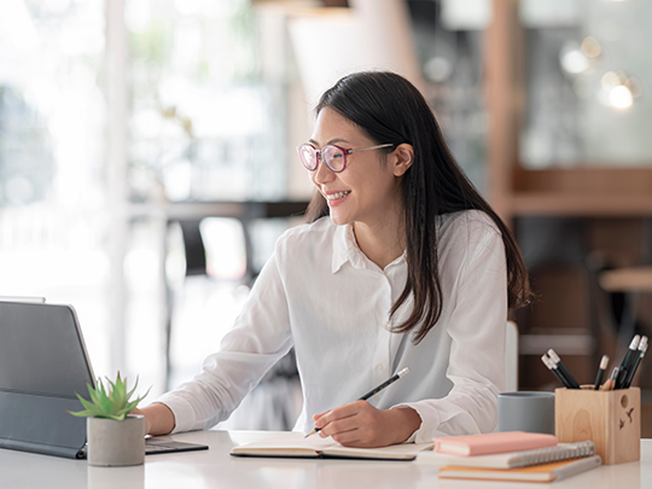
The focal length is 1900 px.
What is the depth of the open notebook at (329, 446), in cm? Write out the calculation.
Edge pixels: (242, 445), (429, 449)
True span parallel to the image plane ≈ 27.8 cm
Span in pixels = √((429 − 242)² + (449 − 445)²) = 187 px
Depth = focal length × true span ÷ span in pixels = 1900 × 27.8 ÷ 187 = 282.5 cm
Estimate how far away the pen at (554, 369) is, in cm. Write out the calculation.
Edge pixels: (542, 355), (569, 386)
True span parallel to the image plane ≈ 6.1 cm
Span in pixels = √((569 − 542)² + (386 − 355)²) = 41 px
Depth = focal length × true span ÷ span in pixels = 1900 × 6.1 ÷ 41 = 282.7 cm
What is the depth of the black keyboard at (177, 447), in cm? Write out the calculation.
Edge pixels: (145, 449), (207, 445)
True span parallel to the image plane ≈ 9.6 cm
Span in pixels = √((207 − 145)² + (449 − 445)²) = 62 px
Depth = focal length × true span ÷ span in pixels = 1900 × 9.6 ÷ 62 = 294.2 cm
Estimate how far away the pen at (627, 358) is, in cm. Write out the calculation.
Edge pixels: (638, 335), (616, 388)
True span parallel to the image plane ≈ 8.7 cm
Span in pixels = √((638 − 616)² + (388 − 335)²) = 57 px
Depth = focal length × true span ÷ span in pixels = 1900 × 8.7 ÷ 57 = 290.0 cm
